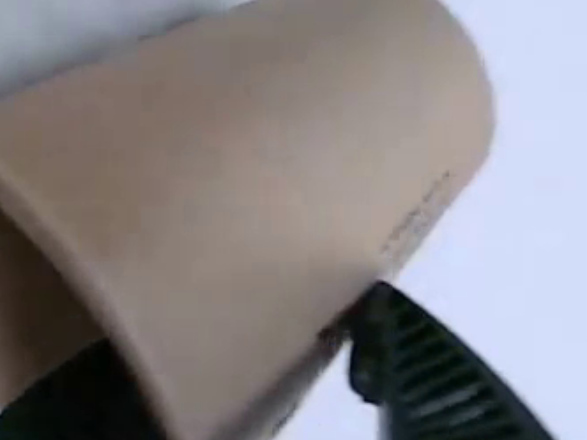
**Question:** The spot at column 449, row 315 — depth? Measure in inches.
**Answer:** 8.8 inches

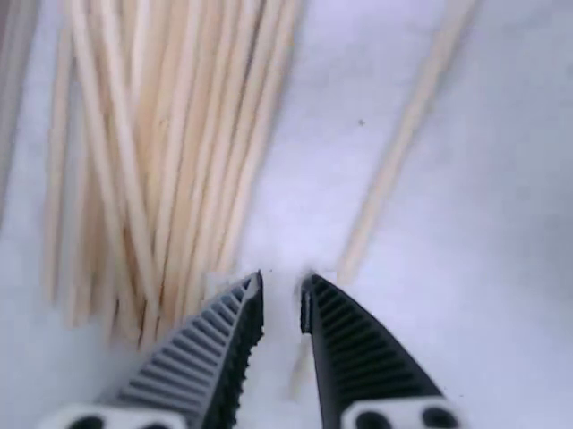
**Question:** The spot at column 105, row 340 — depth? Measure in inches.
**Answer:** 6.7 inches

